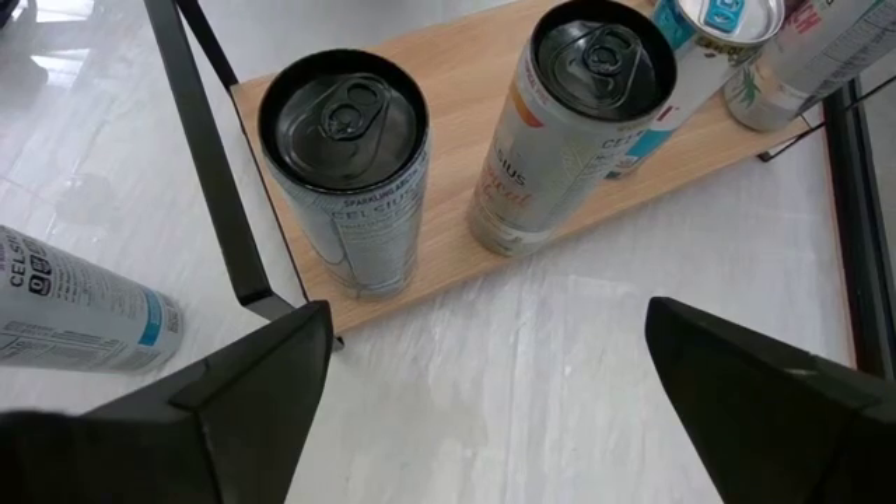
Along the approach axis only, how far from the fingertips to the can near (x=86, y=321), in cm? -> 9.3 cm
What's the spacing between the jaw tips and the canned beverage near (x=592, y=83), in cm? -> 10.3 cm
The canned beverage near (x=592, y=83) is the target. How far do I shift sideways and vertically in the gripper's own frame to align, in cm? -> right: 4.1 cm and up: 5.6 cm
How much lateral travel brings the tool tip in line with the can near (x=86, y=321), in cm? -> left: 18.3 cm
